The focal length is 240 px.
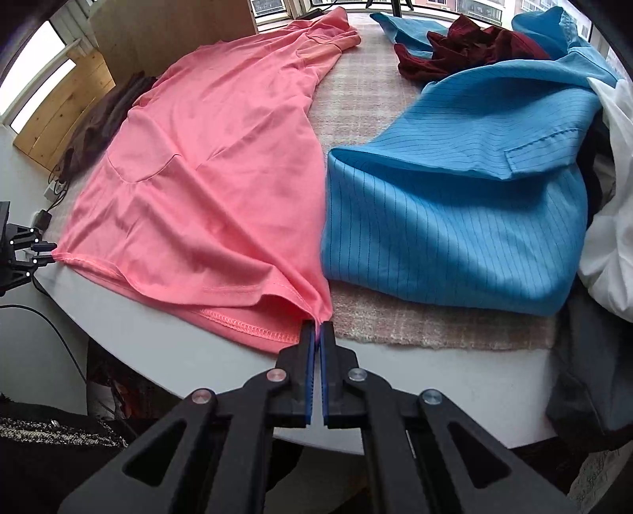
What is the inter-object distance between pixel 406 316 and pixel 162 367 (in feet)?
0.594

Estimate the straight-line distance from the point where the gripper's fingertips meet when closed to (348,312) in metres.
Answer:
0.021

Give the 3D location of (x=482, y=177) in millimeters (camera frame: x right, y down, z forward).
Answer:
(91, -47, 106)

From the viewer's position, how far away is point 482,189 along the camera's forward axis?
113 millimetres

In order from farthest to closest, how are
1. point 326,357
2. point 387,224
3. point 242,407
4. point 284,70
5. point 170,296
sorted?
point 284,70, point 170,296, point 387,224, point 326,357, point 242,407

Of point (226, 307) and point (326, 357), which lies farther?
point (226, 307)

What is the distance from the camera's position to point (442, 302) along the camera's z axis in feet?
0.397

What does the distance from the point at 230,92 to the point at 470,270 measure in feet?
1.055

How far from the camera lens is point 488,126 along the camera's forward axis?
4.53 inches

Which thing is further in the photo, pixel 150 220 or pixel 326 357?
pixel 150 220

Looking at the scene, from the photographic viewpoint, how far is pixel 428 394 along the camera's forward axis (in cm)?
6.4

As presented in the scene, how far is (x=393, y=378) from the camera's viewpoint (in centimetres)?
12.3

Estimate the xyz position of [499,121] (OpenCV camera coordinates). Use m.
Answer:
(0.128, -0.099, 0.112)

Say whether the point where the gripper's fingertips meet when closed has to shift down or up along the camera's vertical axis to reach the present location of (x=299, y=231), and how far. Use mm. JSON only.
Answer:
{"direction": "up", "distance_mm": 57}

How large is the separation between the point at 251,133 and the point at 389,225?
0.164 metres

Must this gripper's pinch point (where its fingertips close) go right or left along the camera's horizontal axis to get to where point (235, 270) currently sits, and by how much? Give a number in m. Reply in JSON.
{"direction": "left", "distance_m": 0.056}

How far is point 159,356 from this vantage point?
5.98 inches

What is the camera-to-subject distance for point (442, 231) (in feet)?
0.357

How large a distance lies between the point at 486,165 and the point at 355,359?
12.3 cm

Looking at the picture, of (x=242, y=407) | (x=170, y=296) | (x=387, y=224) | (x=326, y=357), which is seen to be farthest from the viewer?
(x=170, y=296)

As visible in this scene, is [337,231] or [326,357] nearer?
[326,357]

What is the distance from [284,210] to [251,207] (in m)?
0.027

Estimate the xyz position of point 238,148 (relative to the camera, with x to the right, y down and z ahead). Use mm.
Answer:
(-73, -104, 196)

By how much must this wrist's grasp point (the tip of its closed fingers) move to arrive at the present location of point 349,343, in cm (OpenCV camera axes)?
(1.7, 1.0, 0.5)

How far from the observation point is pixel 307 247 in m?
0.153

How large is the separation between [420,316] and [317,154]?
0.138 metres

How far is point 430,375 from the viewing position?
0.119 metres
